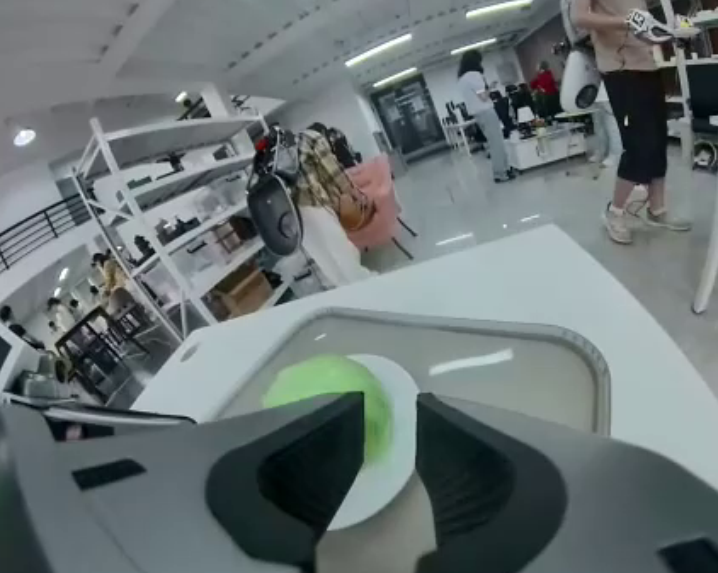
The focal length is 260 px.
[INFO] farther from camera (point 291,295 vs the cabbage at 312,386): point 291,295
